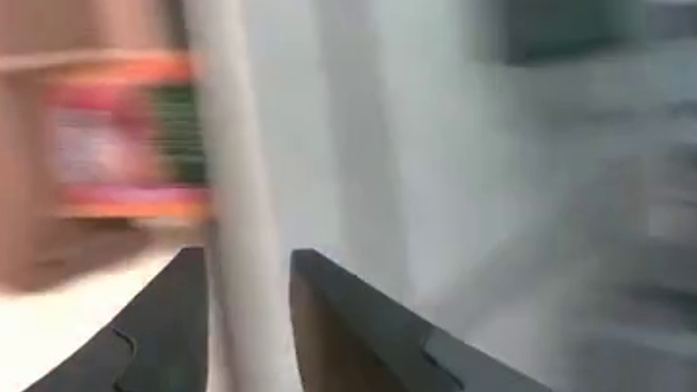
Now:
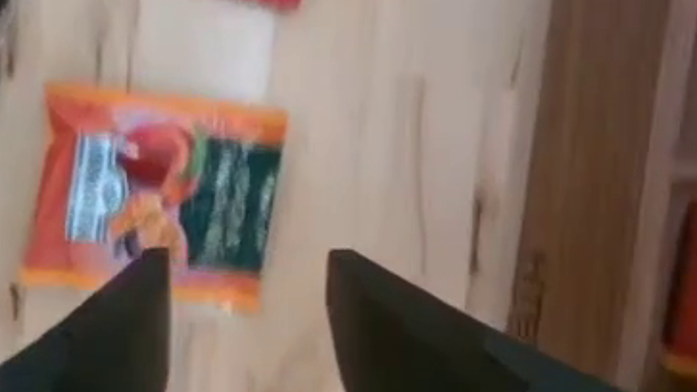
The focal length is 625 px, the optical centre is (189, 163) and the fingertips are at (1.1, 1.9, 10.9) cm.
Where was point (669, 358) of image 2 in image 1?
[64, 208]
